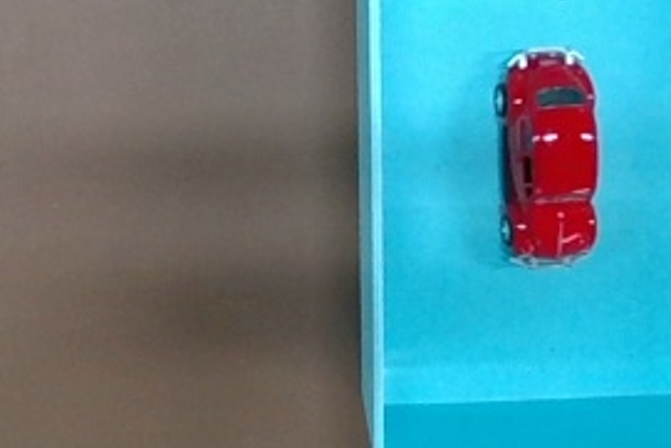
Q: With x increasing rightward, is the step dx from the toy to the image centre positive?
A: no
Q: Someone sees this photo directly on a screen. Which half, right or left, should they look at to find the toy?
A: right
